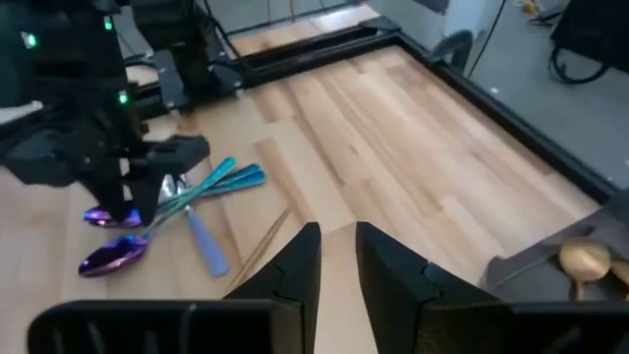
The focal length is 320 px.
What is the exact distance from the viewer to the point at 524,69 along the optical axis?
1893 mm

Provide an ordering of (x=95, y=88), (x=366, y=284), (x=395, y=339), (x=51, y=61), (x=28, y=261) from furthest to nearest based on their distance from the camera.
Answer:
(x=28, y=261) → (x=95, y=88) → (x=51, y=61) → (x=366, y=284) → (x=395, y=339)

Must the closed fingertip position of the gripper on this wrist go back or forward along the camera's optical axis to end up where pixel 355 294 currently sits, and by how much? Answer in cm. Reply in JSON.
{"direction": "forward", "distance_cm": 19.9}

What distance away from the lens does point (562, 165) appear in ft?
1.238

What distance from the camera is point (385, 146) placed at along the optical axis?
43.2cm

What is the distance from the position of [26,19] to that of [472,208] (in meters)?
0.415

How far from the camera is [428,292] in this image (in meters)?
0.061

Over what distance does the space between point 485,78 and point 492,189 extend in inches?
70.54

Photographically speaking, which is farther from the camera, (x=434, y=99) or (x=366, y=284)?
(x=434, y=99)

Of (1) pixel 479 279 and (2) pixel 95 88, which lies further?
(1) pixel 479 279

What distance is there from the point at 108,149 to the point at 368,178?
0.276 metres

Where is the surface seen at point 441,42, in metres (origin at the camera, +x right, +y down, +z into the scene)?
(0.211, -0.222, 0.520)

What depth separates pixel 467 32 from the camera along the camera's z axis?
52.5 cm

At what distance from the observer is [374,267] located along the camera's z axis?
0.082 m

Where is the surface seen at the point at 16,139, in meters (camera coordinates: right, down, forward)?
(-0.216, -0.028, 0.230)

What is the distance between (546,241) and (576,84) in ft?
6.556

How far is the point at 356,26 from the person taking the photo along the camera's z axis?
61.0 centimetres

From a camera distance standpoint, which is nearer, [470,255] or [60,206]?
[470,255]

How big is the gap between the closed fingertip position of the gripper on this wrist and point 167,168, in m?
0.216

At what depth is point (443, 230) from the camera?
13.60 inches

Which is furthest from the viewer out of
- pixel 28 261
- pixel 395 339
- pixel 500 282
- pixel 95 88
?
pixel 28 261

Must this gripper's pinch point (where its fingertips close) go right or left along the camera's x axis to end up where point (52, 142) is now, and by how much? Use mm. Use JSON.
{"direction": "left", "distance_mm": 199}

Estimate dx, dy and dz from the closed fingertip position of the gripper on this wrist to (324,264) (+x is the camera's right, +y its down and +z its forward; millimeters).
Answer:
(2, 70, 221)

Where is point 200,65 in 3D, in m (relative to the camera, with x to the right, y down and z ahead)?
(-0.171, -0.170, 0.480)

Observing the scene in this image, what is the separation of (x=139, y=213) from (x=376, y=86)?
0.390 m

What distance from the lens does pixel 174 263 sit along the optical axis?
13.44 inches

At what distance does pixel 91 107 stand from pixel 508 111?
484 mm
